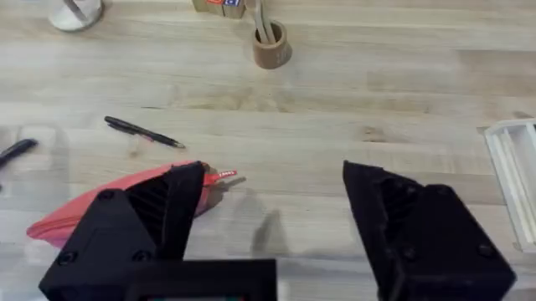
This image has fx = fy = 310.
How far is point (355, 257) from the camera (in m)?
0.428
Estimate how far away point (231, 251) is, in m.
0.437
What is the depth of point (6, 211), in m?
0.466
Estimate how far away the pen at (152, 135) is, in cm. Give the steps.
Real span ≈ 14.2 cm
Endpoints: (105, 120), (184, 146)
Span in the image = √((184 - 105)² + (146 - 120)²) = 83 px
Depth = focal length × real span / span in the image = 310 × 14.2 / 83 = 53.0 cm
